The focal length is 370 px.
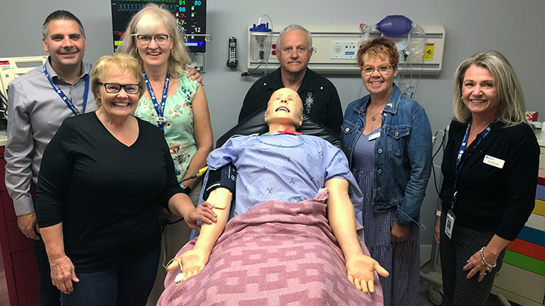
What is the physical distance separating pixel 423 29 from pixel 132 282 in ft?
8.24

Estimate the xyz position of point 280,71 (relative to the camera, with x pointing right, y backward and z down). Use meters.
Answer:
(0.05, -2.27, -0.50)

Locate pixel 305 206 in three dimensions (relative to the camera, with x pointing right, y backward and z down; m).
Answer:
(0.13, -1.47, 0.21)

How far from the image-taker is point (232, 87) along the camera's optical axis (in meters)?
2.87

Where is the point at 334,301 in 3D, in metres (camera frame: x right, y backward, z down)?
(0.19, -1.10, 0.44)

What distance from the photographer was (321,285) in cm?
110

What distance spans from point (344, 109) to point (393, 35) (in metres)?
0.65

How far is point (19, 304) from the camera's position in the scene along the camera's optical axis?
2.16m

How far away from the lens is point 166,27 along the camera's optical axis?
186cm

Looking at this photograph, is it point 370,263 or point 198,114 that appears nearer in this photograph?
point 370,263

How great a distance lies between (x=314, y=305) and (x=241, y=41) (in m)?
2.18

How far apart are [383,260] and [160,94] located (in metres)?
1.45

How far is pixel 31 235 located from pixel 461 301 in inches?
81.5

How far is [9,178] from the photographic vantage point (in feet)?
5.73

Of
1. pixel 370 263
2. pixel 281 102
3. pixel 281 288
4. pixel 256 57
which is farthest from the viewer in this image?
pixel 256 57

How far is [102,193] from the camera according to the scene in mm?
1434

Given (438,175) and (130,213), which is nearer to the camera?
(130,213)

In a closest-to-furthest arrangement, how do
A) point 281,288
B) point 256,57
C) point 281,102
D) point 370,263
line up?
point 281,288 < point 370,263 < point 281,102 < point 256,57

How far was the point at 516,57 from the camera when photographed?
287cm

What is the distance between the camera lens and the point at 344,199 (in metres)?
1.60

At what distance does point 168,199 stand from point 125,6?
5.06 ft

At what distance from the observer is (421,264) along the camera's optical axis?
9.27ft
